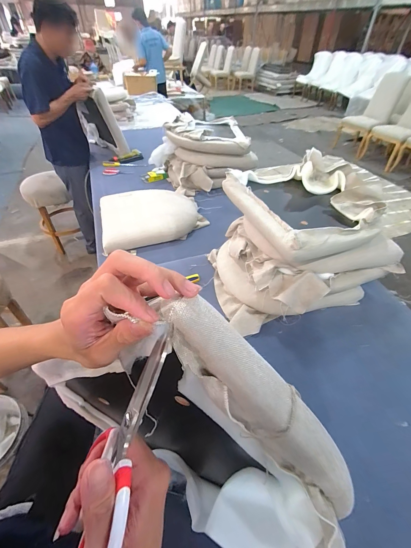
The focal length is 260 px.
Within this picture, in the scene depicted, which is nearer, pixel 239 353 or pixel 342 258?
pixel 239 353

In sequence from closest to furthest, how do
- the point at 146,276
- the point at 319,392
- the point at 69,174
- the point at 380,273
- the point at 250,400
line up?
1. the point at 146,276
2. the point at 250,400
3. the point at 319,392
4. the point at 380,273
5. the point at 69,174

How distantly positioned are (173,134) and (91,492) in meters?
1.539

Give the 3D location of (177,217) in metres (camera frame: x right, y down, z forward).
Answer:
(-0.131, -0.262, 1.194)

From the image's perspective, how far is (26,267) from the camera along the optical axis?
2172mm

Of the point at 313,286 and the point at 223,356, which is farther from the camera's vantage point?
the point at 313,286

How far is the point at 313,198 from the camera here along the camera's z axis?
0.942 metres

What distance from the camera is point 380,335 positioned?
2.811 ft

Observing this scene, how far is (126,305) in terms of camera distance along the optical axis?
185 mm

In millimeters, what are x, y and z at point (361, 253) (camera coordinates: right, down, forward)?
(498, -65, 820)

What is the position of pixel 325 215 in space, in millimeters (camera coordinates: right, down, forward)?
(393, -191, 839)

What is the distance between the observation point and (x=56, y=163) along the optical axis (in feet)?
5.843

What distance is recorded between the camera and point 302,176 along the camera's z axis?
0.983 metres

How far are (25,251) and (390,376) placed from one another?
2.669 m

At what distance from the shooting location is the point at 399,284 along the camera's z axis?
2.148m

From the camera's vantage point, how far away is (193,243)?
1217 millimetres

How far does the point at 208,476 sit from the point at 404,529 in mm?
411

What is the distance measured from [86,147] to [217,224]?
3.993ft

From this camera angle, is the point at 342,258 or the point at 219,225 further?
the point at 219,225

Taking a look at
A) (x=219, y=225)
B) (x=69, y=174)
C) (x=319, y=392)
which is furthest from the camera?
(x=69, y=174)

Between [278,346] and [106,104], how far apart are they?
1816 millimetres

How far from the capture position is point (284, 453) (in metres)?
0.281

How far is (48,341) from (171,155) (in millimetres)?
1516
